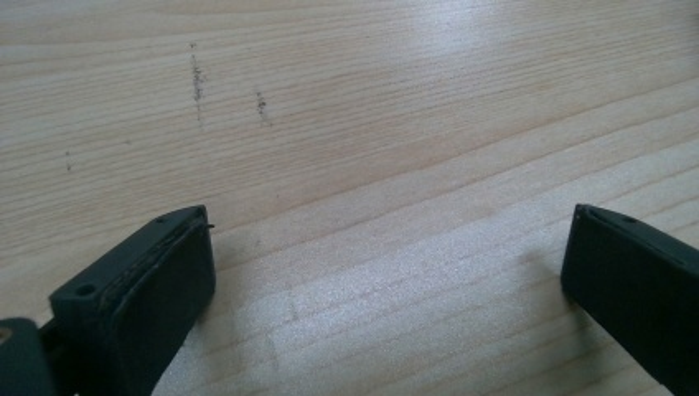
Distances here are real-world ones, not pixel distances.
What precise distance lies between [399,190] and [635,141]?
8.0 cm

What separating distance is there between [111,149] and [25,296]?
4.9cm

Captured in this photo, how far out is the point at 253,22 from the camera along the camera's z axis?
14.3 centimetres

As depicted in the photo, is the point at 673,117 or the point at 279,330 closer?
the point at 279,330

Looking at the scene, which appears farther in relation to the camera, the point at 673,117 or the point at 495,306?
the point at 673,117

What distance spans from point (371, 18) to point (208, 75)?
67 millimetres

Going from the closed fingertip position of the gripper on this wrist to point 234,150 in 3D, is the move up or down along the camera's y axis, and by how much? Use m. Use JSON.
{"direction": "up", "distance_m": 0.023}

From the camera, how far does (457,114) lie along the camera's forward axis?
121 mm

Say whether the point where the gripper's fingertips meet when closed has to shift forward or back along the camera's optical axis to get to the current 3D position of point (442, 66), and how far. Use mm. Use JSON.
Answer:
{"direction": "forward", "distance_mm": 18}

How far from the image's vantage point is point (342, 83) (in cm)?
12.8

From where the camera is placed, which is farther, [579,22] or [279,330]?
[579,22]

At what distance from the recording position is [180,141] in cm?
11.8

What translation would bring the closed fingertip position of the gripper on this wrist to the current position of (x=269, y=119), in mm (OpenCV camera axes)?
(-37, -34, 8)

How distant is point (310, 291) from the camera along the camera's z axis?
96mm

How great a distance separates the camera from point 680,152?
0.373 ft

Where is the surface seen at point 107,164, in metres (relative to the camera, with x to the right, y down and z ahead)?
(-0.078, -0.011, 0.115)

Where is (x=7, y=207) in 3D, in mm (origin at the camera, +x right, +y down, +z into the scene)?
(-105, 3, 109)

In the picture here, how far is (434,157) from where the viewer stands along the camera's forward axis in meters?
0.114

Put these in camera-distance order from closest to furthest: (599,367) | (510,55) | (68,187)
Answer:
1. (599,367)
2. (68,187)
3. (510,55)

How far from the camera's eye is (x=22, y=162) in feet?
0.379

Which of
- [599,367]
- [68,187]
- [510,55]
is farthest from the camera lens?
[510,55]

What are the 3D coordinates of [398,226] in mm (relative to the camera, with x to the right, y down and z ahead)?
(14, 8, 104)

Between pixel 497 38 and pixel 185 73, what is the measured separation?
11.9 centimetres

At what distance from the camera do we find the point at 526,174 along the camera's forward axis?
0.111m

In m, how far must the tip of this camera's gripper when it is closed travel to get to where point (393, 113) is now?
0.038

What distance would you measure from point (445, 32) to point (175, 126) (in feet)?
0.349

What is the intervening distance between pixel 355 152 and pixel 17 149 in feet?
0.368
